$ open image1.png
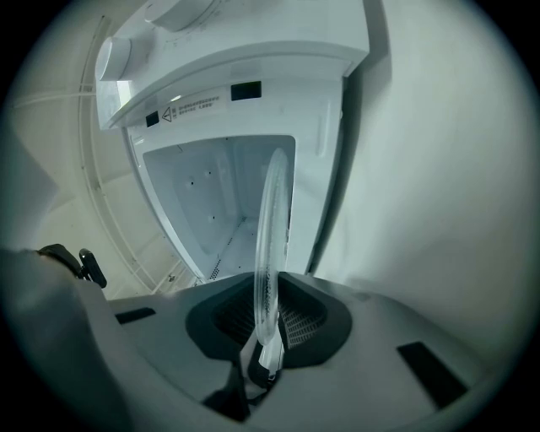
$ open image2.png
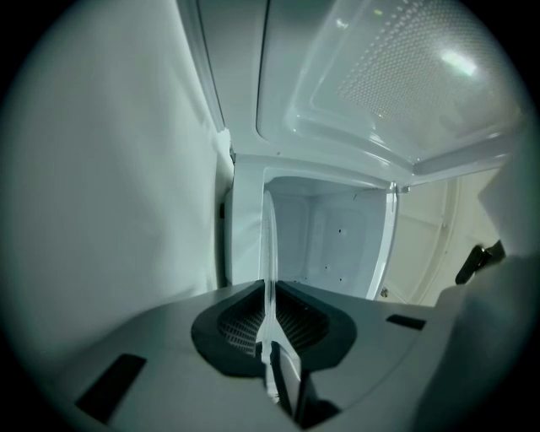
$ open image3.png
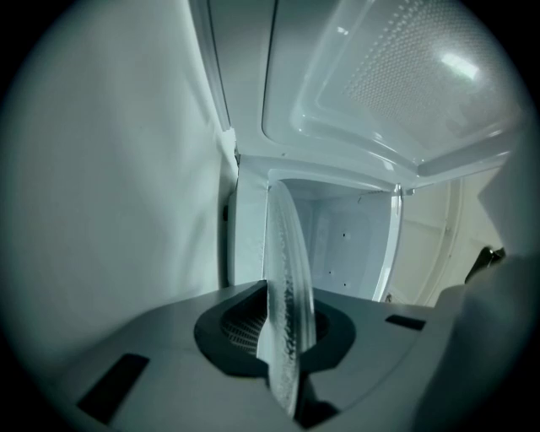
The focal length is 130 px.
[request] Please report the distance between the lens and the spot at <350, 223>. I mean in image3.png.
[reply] It's about 23.6 centimeters away.
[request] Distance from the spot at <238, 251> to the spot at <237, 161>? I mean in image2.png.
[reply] That's roughly 8.2 centimeters.
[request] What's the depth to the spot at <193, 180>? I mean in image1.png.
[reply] I'd estimate 22.2 centimeters.
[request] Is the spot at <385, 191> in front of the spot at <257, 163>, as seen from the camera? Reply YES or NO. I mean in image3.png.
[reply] NO
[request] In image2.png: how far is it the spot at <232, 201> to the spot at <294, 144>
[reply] That's roughly 7.1 centimeters.
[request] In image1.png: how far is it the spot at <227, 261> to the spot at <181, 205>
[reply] 18.8 centimeters or so.
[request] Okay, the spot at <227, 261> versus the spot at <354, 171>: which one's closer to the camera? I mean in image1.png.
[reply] The nearer one is the spot at <354, 171>.
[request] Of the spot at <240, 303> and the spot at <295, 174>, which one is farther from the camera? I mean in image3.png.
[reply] the spot at <295, 174>
